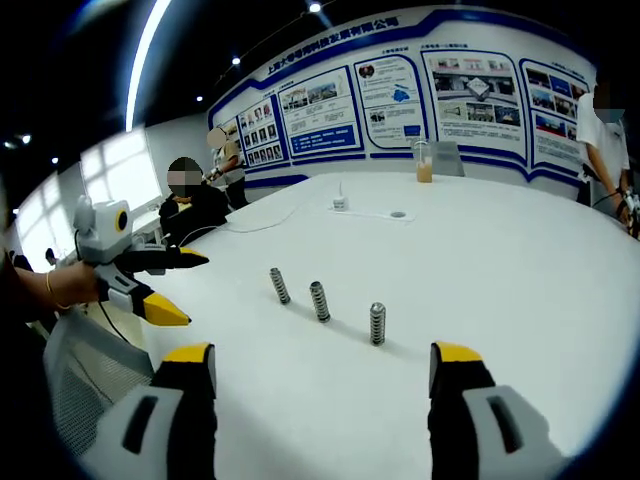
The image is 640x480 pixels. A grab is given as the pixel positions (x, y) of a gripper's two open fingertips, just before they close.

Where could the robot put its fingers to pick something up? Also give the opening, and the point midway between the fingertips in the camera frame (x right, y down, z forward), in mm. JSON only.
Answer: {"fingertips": [[274, 298], [284, 276]], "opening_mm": 49, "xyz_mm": [-62, 57, 293]}

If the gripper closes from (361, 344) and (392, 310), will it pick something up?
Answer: Yes

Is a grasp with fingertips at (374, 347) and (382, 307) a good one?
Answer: Yes

